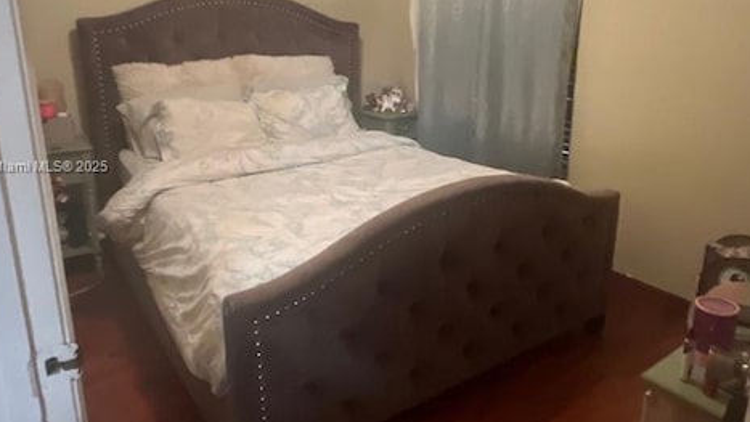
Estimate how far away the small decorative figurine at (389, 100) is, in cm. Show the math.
Edge pixels: (364, 105), (414, 106)
Physical size ≈ 34.2 cm
Size in pixels = √((414 - 364)² + (106 - 105)²) = 50 px
Focal length ≈ 550 px
Depth = focal length × physical size / size in pixels = 550 × 34.2 / 50 = 376.2 cm
